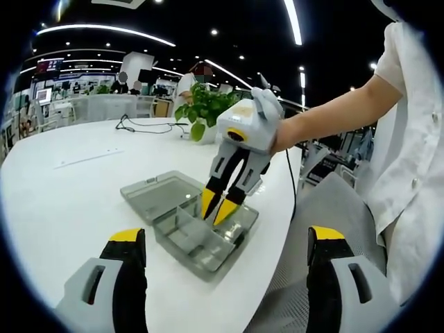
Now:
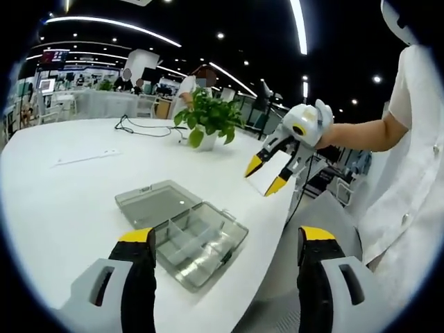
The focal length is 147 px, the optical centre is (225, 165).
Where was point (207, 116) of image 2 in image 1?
[207, 109]
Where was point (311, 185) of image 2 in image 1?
[315, 174]
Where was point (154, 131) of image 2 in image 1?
[155, 128]
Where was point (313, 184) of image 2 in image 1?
[317, 173]
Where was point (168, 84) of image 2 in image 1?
[165, 85]
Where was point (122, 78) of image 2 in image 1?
[118, 82]
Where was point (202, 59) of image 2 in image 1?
[197, 57]
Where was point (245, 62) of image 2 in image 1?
[241, 57]
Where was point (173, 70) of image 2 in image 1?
[168, 70]
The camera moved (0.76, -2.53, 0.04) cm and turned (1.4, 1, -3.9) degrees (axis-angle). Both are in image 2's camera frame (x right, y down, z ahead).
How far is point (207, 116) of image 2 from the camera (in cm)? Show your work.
Match in image 1: (207, 109)
Lens distortion: small
With the camera's turn undone = (207, 109) rotated by (-1.4, -1, 3.9) degrees = (208, 112)
Parallax in y = 112 - 116 = -4 px, too small to triangulate
Estimated depth ≈ 65.5 cm
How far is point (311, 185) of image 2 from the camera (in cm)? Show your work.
Match in image 1: (315, 174)
Lens distortion: too large to triangulate
Estimated depth ≈ 257.2 cm
